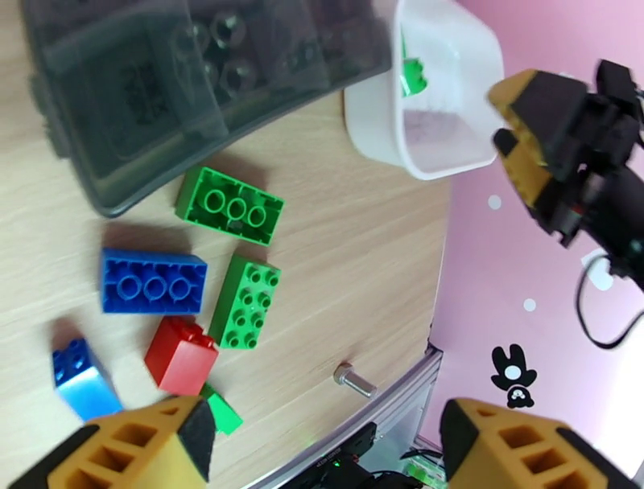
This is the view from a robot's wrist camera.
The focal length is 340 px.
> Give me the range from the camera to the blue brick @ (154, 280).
17.3 centimetres.
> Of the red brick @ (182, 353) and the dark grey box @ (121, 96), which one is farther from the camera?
The red brick.
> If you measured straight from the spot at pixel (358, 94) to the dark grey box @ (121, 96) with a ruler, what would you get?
17.8 centimetres.
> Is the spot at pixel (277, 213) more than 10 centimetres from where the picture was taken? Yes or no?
Yes.
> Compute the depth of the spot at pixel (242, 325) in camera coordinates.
22.1 centimetres.
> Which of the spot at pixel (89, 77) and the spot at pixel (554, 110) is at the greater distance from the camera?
The spot at pixel (554, 110).
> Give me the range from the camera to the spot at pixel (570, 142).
13.4 centimetres.
